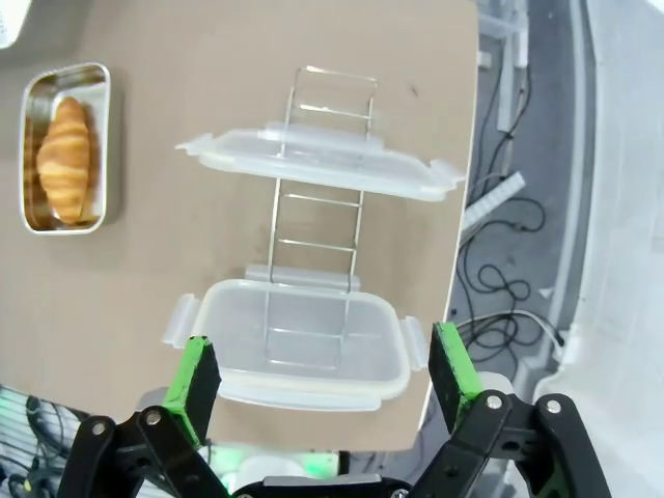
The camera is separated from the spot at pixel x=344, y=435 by 0.46 meters.
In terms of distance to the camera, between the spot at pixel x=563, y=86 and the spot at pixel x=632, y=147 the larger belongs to the spot at pixel x=563, y=86.
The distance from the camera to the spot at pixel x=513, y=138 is 1.30 meters.
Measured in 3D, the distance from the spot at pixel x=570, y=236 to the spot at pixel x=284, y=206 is 1.46 meters.
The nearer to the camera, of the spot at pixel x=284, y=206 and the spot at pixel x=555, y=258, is the spot at pixel x=284, y=206.
